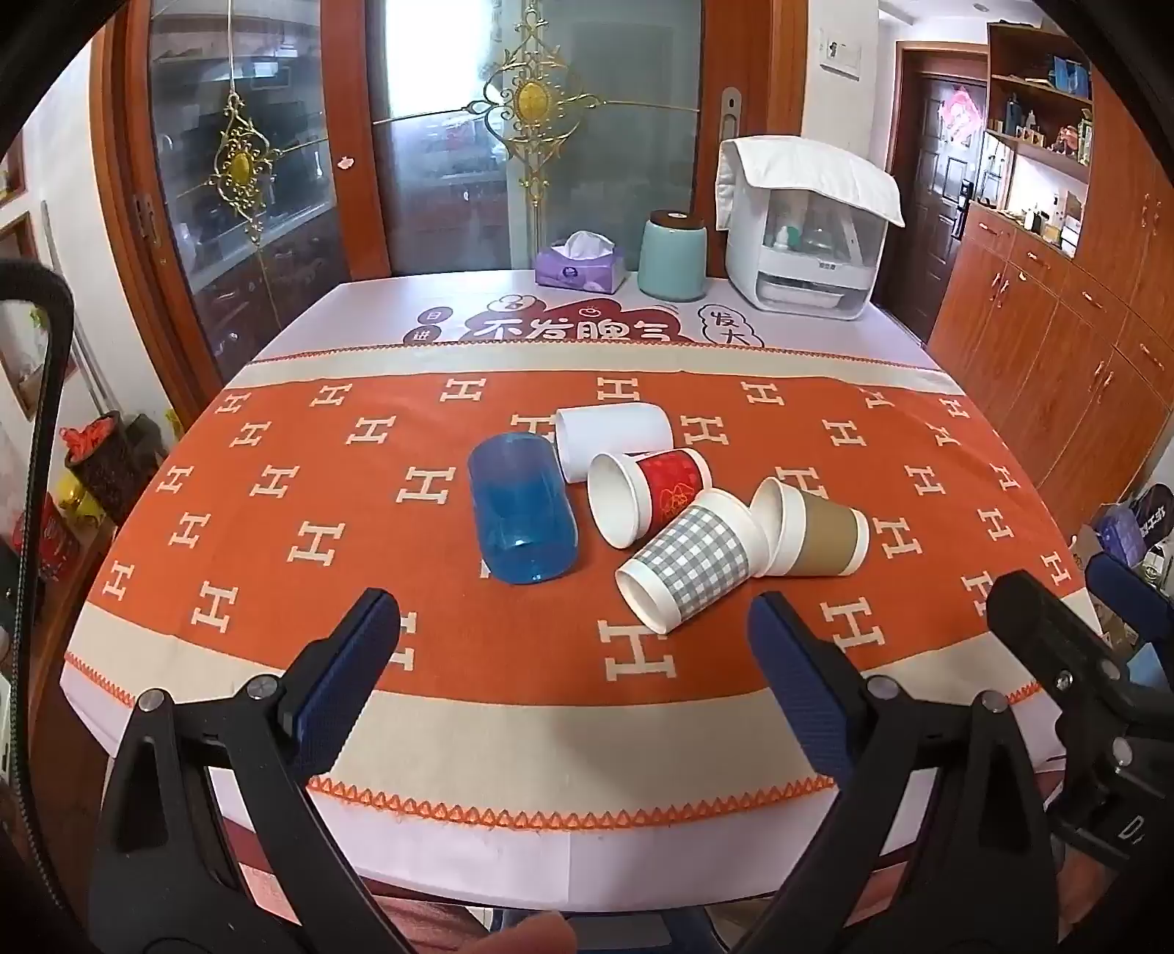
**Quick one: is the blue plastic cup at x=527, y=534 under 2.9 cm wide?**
nope

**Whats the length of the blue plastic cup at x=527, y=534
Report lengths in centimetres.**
11.6

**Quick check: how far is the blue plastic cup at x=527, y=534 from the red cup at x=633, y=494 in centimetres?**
7.6

